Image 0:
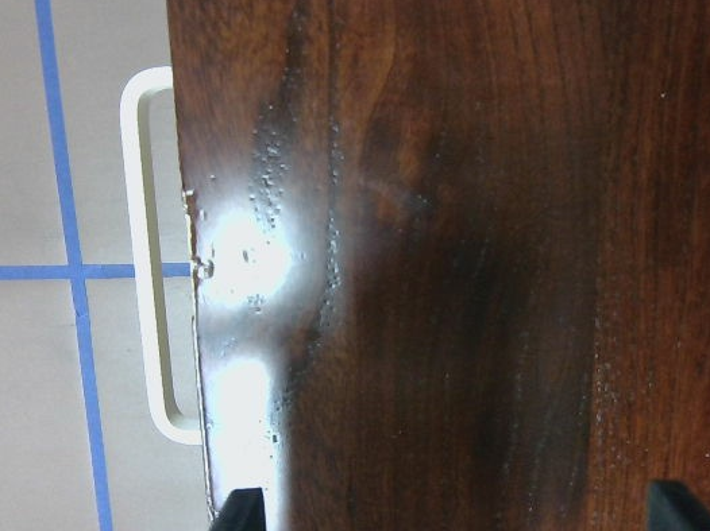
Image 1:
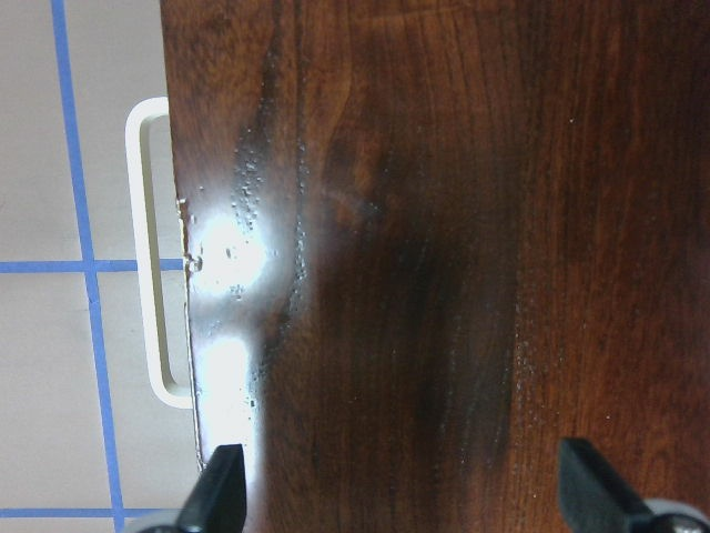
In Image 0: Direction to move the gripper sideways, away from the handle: right.
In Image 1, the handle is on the left.
